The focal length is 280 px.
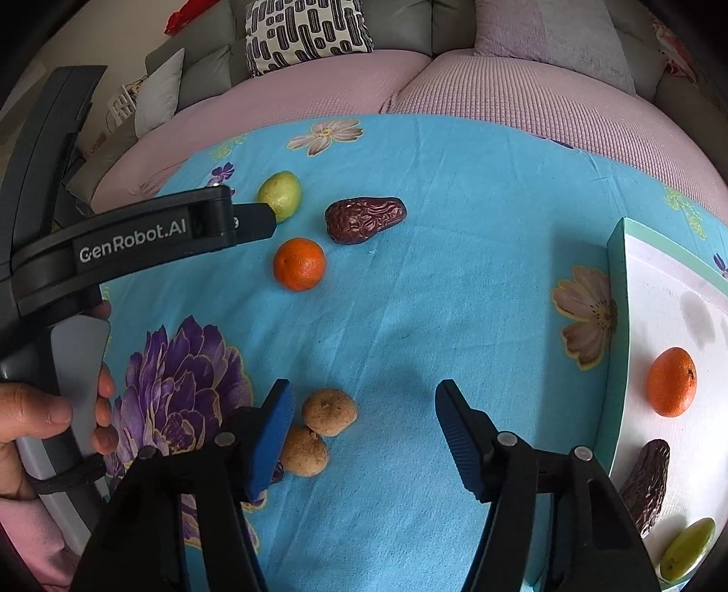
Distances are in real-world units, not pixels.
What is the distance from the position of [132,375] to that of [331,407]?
200mm

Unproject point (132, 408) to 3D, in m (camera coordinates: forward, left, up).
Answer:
(0.168, 0.197, -0.081)

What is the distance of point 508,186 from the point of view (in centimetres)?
18.3

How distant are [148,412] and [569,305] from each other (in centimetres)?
31.0

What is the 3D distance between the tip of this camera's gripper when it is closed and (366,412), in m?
0.017

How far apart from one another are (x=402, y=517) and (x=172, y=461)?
0.105m

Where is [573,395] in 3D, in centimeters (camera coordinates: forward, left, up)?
(11.3, -11.3, -4.4)

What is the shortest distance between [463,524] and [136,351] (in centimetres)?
28.0

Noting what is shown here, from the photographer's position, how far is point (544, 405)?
4.56 inches

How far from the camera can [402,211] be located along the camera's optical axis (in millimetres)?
181

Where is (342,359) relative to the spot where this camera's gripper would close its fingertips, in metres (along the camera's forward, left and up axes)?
(0.026, 0.012, 0.011)

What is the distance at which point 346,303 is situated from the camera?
0.563ft

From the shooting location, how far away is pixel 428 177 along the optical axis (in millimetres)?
203

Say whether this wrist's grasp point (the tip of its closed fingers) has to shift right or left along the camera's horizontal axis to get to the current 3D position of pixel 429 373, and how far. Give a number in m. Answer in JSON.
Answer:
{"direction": "right", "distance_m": 0.033}

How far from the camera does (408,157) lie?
8.65 inches

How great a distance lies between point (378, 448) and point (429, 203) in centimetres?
16.7

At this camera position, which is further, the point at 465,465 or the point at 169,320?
the point at 169,320

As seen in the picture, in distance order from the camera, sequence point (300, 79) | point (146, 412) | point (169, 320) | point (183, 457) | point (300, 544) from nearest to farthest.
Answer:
point (183, 457)
point (300, 544)
point (146, 412)
point (169, 320)
point (300, 79)

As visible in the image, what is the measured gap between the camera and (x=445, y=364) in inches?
5.49

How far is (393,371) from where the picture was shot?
145 mm

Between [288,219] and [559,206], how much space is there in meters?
0.222

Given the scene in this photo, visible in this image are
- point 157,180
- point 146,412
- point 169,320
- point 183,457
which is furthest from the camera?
point 157,180

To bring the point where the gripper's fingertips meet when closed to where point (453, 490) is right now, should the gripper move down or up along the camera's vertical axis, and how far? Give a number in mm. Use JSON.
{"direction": "down", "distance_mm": 48}

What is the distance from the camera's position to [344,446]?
132mm

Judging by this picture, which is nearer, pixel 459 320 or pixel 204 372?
pixel 459 320

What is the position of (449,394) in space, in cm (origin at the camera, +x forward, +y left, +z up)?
(9.9, -3.3, -3.1)
